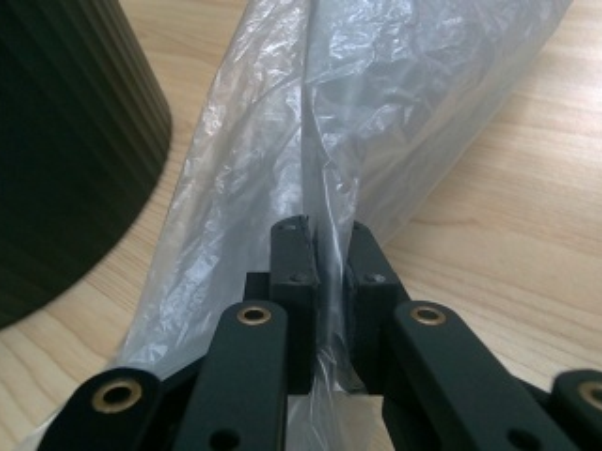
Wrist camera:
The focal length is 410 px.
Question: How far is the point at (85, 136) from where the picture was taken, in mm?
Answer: Measured from the camera, the point at (85, 136) is 149 mm away.

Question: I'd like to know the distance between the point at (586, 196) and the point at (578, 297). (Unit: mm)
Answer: The point at (578, 297) lies at a distance from the point at (586, 196) of about 41 mm.

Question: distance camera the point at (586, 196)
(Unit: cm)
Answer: The point at (586, 196) sits 15.0 cm from the camera.

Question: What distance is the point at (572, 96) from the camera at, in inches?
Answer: The point at (572, 96) has a depth from the camera of 7.0 in.

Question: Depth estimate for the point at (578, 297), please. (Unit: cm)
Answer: Along the camera's viewing axis, the point at (578, 297) is 13.1 cm out.

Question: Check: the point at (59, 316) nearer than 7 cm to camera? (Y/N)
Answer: N

